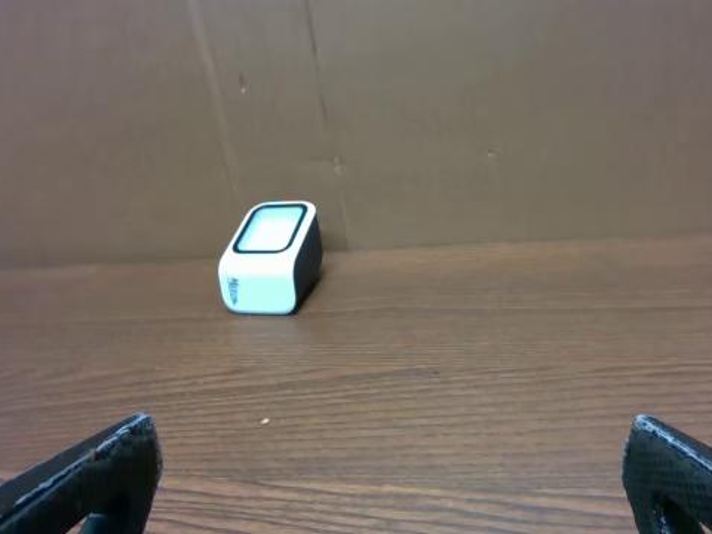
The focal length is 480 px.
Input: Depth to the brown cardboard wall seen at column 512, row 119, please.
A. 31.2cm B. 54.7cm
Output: B. 54.7cm
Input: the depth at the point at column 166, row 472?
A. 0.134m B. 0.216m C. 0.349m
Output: C. 0.349m
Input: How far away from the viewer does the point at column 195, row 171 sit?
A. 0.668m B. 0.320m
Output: A. 0.668m
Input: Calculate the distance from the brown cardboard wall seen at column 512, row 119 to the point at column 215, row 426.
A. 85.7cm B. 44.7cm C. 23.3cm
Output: B. 44.7cm
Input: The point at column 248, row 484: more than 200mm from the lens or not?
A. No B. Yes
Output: B. Yes
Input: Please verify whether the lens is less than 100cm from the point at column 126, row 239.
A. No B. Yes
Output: B. Yes
